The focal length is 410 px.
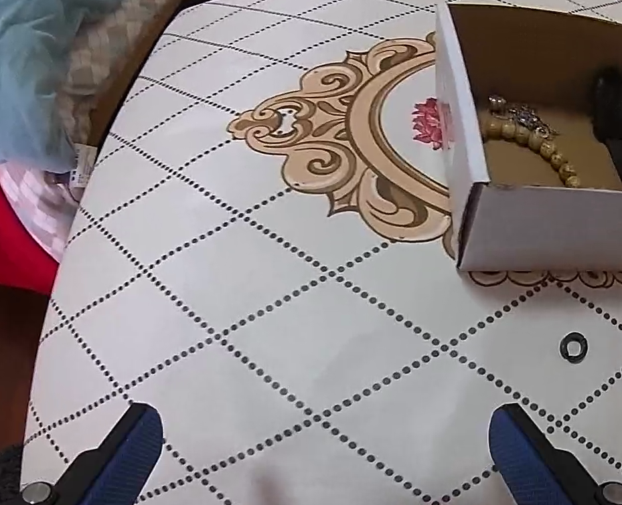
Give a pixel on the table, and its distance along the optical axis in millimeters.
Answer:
(253,269), 208 millimeters

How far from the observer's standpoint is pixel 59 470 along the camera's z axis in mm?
177

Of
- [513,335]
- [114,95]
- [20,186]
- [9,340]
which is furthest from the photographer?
[9,340]

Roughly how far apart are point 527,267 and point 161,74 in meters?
0.314

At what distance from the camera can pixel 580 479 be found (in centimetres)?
6.4

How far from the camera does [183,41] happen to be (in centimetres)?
33.6

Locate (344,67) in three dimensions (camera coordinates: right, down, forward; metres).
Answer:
(0.023, -0.131, 0.268)

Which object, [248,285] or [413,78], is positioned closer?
[248,285]

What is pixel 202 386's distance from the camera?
0.185 meters

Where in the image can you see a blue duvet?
(5,15)

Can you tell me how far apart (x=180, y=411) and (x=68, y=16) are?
423mm

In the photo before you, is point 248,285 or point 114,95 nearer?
point 248,285

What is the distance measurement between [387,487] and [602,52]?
257 mm

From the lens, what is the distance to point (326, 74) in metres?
0.268

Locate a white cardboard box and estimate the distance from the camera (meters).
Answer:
(614,229), 0.131 meters

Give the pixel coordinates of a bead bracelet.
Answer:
(547, 149)

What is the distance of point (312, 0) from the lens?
0.325 metres

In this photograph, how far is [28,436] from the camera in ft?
0.622

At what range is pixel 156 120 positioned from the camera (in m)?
0.285

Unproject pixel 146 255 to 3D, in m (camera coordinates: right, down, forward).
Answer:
(-0.097, 0.000, 0.228)

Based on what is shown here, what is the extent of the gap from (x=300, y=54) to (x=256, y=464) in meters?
0.273
